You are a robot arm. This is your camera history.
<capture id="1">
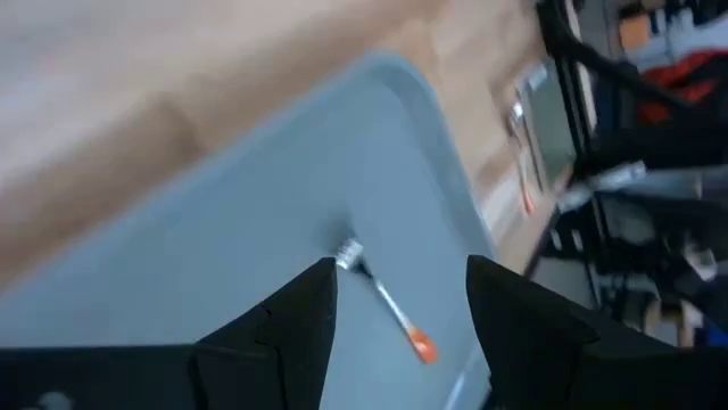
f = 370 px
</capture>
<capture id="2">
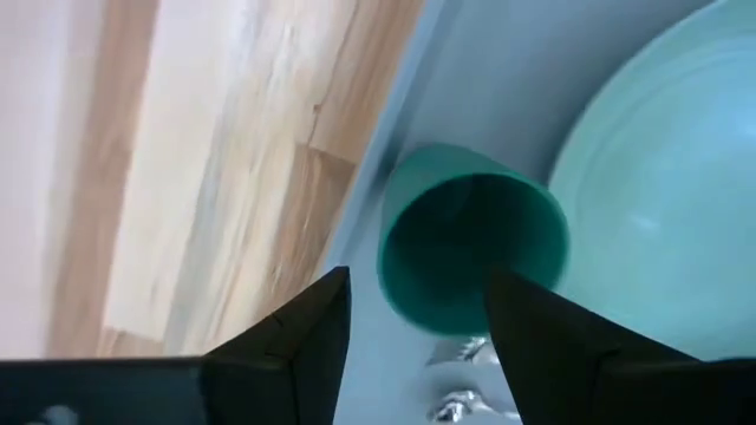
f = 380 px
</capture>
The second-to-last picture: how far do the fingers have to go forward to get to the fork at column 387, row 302 7.3 inches
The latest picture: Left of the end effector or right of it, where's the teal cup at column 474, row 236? Right
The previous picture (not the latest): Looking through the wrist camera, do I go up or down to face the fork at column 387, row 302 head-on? Down
